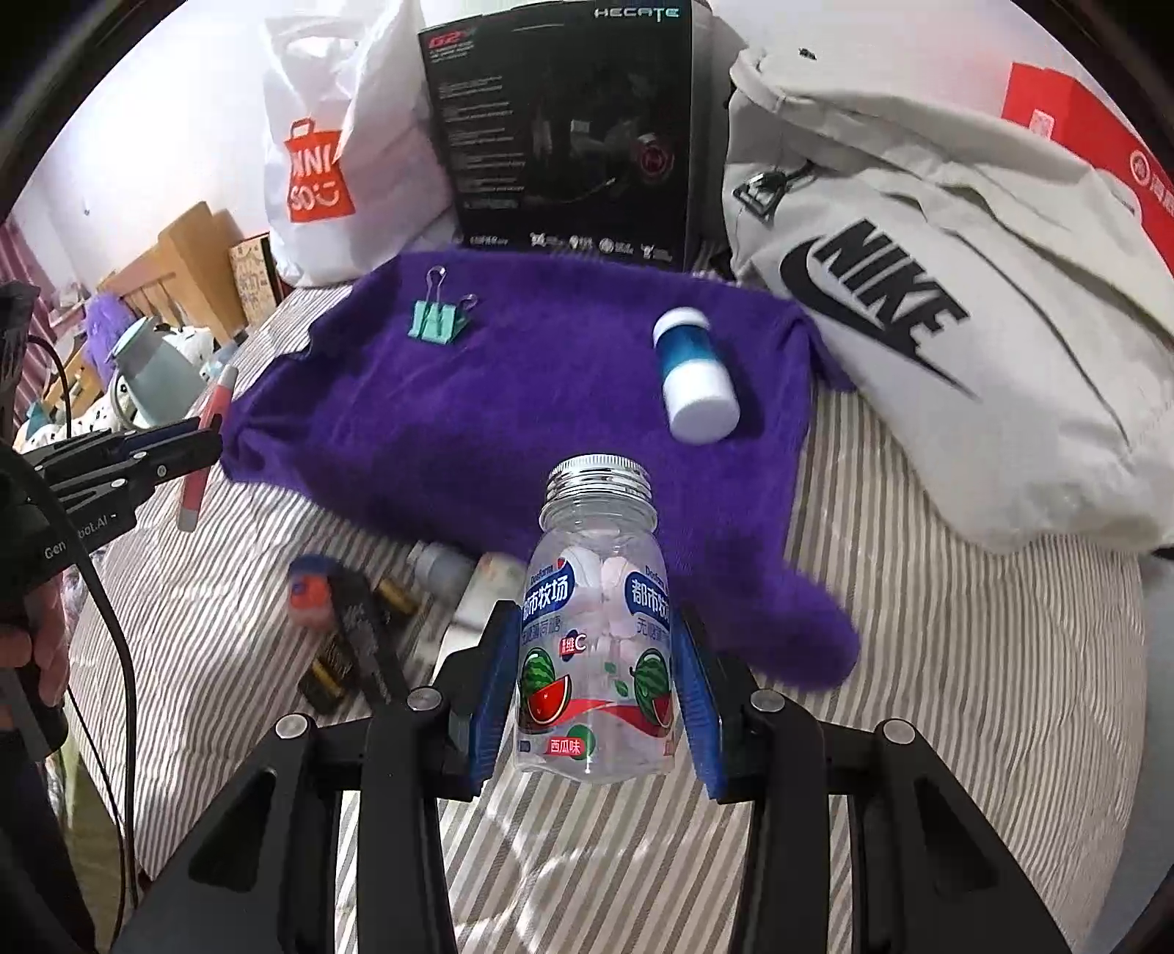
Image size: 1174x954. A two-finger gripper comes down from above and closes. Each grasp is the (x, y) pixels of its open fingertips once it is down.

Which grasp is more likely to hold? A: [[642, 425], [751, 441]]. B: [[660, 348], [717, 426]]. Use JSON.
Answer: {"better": "A", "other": "too_narrow"}

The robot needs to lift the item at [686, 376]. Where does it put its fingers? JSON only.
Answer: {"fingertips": [[627, 387], [743, 381]]}

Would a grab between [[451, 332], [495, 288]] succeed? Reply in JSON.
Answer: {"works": false, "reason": "blocked"}

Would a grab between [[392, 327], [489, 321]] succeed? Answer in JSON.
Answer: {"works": true}

